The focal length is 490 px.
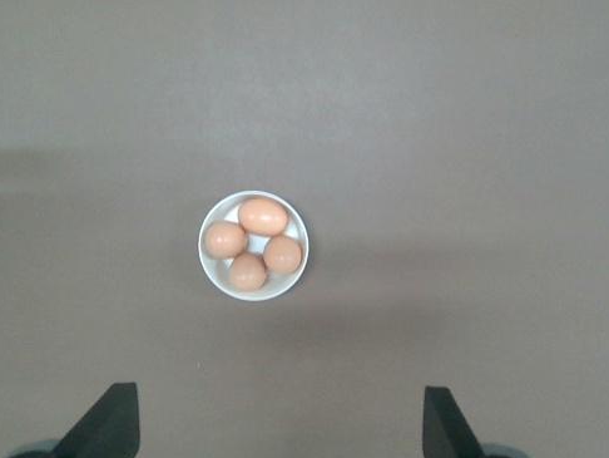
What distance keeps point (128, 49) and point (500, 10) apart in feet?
1.386

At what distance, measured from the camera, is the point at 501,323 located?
1.898 feet

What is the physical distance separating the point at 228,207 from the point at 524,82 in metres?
0.365

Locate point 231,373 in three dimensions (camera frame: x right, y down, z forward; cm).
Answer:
(-8.9, 17.6, 59.7)

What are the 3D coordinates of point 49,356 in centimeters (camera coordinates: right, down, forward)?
(-31.2, 15.6, 60.1)

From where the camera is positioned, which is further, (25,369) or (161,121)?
(25,369)

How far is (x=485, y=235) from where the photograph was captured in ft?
1.856

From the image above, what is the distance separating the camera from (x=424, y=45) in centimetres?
54.0

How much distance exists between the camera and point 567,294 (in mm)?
572

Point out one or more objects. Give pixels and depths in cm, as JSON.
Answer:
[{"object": "bowl", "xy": [203, 247], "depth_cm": 54.3}]

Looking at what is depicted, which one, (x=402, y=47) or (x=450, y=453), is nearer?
(x=450, y=453)

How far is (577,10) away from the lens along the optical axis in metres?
0.529

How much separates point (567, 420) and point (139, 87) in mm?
652

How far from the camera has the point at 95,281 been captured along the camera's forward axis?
1.925 ft

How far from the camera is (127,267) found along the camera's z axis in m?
0.583

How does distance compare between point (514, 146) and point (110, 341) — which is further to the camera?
point (110, 341)

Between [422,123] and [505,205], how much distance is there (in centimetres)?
13.7

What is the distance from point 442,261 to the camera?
0.571 metres
